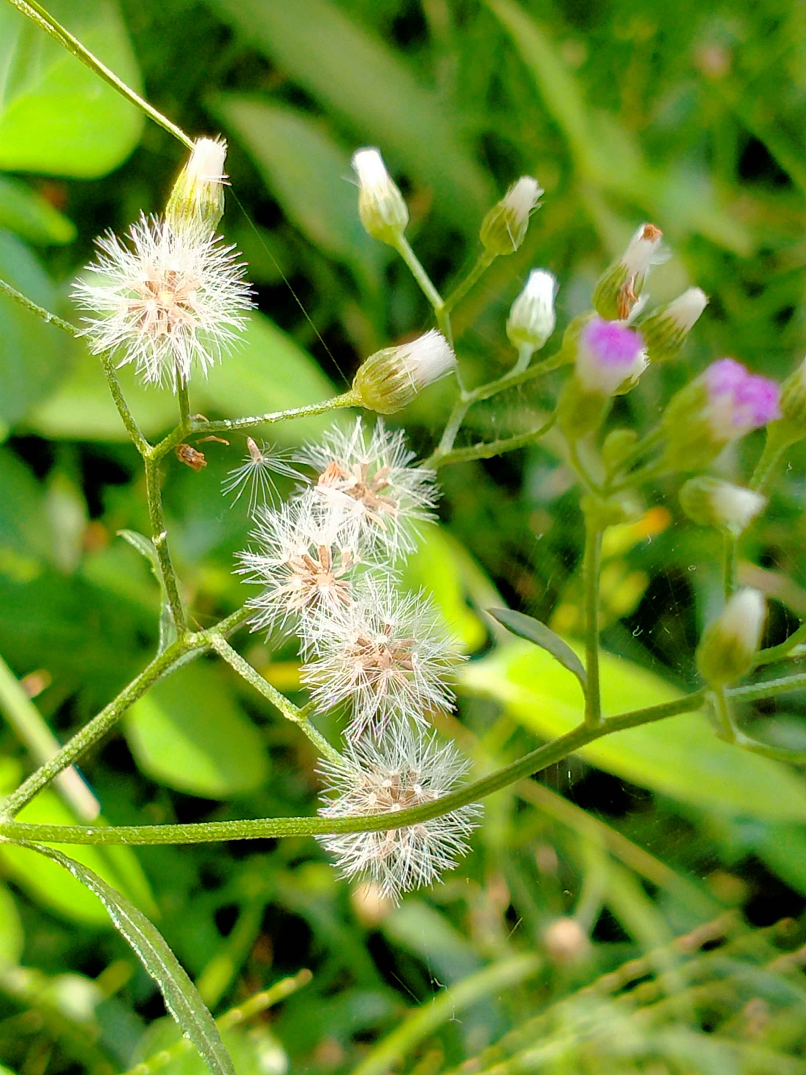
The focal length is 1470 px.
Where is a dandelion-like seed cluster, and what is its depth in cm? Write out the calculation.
Location: (366, 644)
Edge pixels: (327, 434), (411, 886)
Apparent span = √((411 - 327)² + (886 - 434)²) = 460 px
True span ≈ 3.0 cm
Distance from the camera = focal length · true span / apparent span = 1470 · 3.0 / 460 = 9.6 cm
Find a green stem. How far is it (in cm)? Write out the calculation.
Location: (591, 623)
Edge pixels: (587, 517), (591, 726)
Apparent span = √((591 - 587)² + (726 - 517)²) = 209 px
True span ≈ 1.1 cm
Distance from the camera = focal length · true span / apparent span = 1470 · 1.1 / 209 = 7.7 cm
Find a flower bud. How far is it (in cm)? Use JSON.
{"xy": [717, 413], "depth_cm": 7.9}
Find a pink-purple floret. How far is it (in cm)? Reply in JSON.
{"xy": [744, 394], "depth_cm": 7.9}
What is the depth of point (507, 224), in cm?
10.3
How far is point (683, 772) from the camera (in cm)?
13.3
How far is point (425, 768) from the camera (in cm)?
9.6
